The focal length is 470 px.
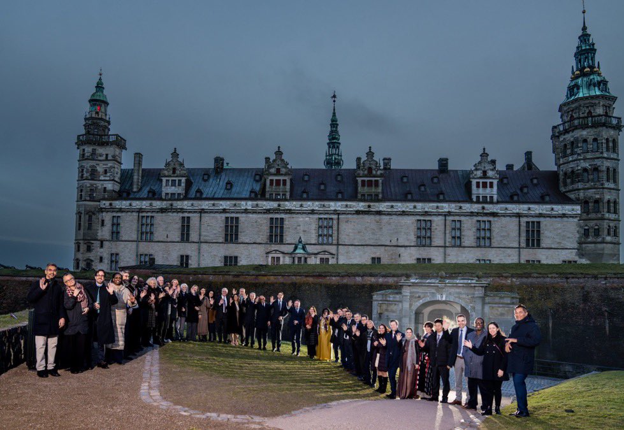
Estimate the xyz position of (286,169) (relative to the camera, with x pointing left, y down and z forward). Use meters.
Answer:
(2.22, -3.94, 41.31)

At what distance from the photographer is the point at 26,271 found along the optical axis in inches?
1271

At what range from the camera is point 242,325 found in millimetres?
18062

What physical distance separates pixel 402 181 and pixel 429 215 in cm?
454

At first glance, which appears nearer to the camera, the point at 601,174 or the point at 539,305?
the point at 539,305

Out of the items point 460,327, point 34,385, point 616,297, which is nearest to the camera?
point 34,385

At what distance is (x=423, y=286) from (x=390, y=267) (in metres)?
4.96

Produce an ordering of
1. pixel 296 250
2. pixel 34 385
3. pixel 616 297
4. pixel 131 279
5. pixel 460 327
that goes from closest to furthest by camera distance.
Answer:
pixel 34 385, pixel 460 327, pixel 131 279, pixel 616 297, pixel 296 250

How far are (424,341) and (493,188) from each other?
31177 millimetres

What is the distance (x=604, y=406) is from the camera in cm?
1033

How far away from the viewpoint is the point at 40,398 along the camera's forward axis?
8.39 meters

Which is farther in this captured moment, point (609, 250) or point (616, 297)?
point (609, 250)

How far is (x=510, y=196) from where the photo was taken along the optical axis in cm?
4050

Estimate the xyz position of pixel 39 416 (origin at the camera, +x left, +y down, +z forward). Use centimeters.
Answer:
(431, 320, 750)

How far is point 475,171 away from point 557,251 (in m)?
9.20

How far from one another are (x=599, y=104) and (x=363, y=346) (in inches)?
1426

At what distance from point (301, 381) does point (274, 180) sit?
30379 mm

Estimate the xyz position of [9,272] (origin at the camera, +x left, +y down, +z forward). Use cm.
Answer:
(2040, 387, 3203)

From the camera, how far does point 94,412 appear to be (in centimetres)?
789

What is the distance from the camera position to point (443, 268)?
1171 inches

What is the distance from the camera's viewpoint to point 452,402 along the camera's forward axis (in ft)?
37.7

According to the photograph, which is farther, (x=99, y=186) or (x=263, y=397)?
(x=99, y=186)

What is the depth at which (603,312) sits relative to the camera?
2520cm
